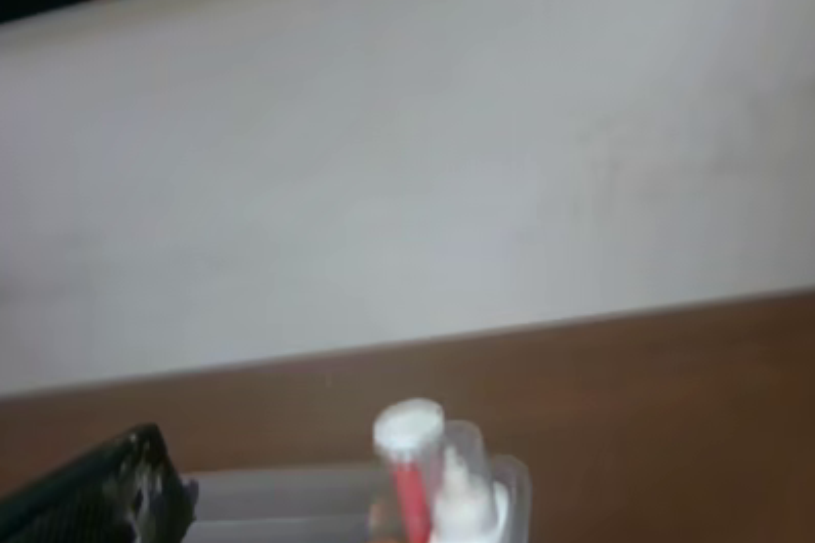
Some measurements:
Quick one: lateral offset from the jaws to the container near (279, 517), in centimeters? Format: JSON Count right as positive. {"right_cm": -12.0}
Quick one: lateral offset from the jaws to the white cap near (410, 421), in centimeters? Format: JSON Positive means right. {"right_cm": -3.8}
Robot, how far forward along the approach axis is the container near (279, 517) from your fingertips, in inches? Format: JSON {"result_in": 7.7}
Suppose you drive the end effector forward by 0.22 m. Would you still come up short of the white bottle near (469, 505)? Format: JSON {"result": false}
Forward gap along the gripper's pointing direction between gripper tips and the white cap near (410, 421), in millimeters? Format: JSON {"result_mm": 168}
